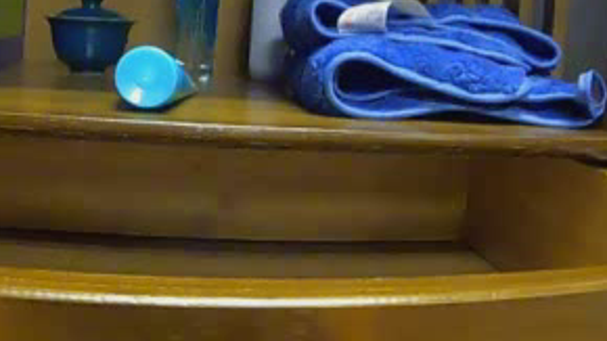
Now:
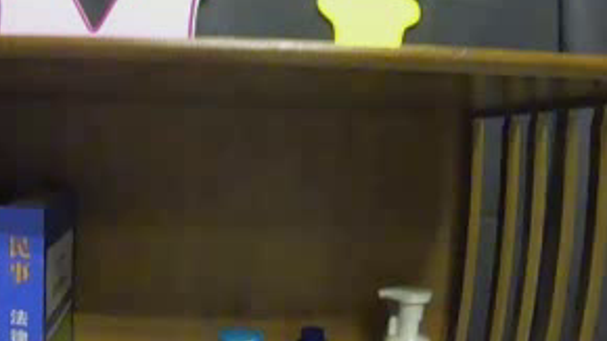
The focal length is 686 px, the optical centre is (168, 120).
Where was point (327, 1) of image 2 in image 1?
out of view
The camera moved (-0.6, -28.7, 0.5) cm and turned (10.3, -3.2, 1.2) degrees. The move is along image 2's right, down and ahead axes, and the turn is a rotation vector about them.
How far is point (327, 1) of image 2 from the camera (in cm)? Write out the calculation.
Same point in image 1: out of view, so can't triangulate
Depth by eye ~ 95.5 cm
